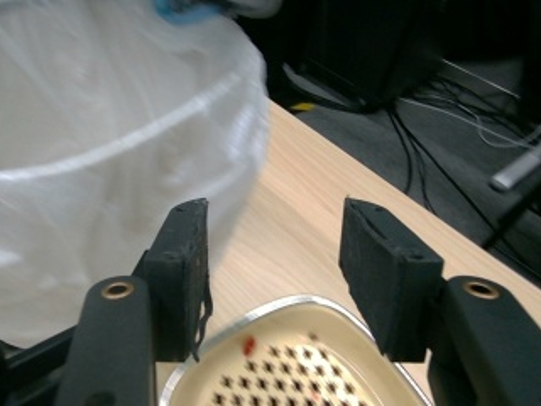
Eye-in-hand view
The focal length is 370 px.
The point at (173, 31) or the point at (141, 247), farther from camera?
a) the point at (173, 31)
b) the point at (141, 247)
a)

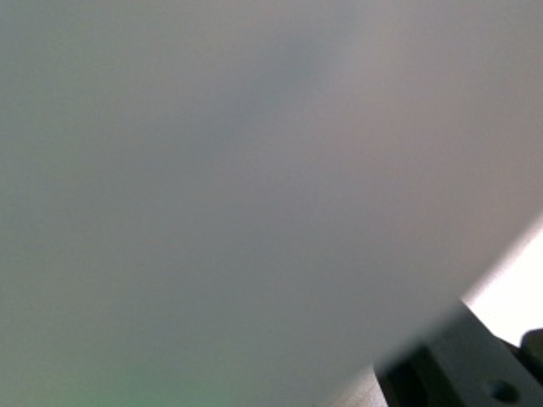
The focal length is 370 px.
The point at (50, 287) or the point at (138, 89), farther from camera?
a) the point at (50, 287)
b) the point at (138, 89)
b)

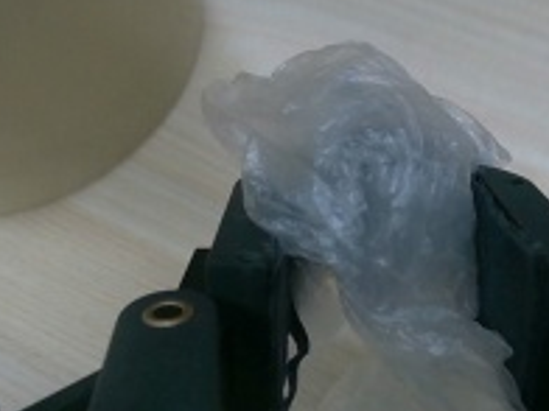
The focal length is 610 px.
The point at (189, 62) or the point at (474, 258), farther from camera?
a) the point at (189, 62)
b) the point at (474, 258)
a)

